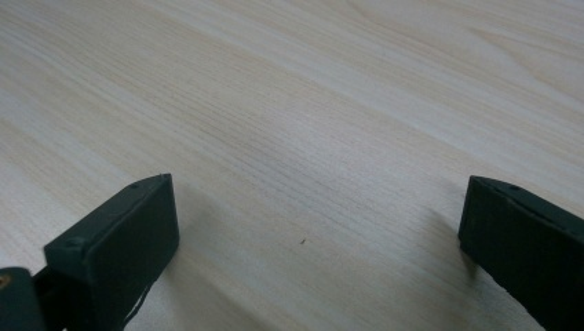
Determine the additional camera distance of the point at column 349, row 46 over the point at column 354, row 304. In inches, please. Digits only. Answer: 1.9
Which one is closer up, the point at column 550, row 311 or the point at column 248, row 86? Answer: point at column 550, row 311
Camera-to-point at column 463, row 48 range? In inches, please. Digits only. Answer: 5.5
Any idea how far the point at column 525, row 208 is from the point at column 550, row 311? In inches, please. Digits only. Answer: 0.8
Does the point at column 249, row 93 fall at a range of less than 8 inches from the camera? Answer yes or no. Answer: yes
